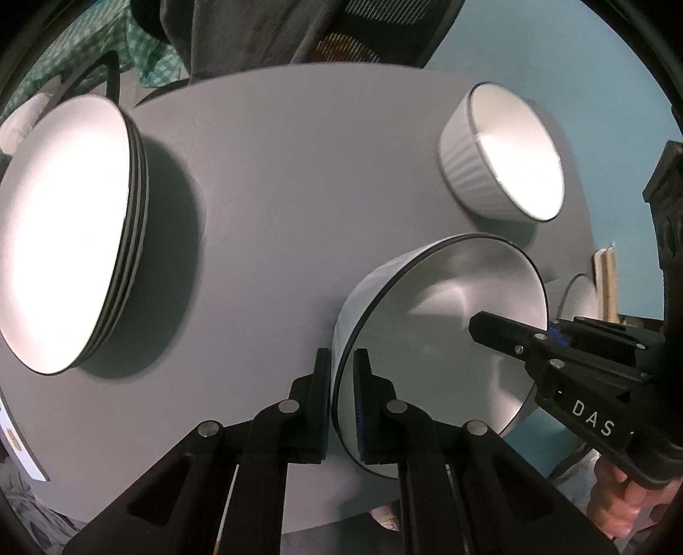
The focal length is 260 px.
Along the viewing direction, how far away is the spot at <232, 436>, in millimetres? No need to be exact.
65
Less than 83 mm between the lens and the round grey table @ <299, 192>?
No
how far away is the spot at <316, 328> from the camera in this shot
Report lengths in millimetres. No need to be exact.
194
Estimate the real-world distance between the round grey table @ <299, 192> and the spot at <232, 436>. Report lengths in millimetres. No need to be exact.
168
